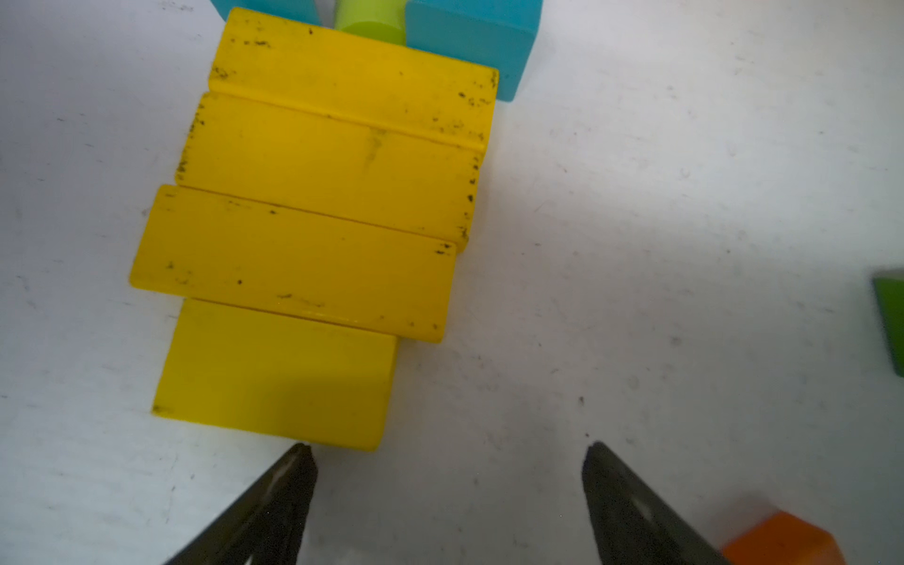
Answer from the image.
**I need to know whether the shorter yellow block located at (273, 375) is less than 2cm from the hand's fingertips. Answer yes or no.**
no

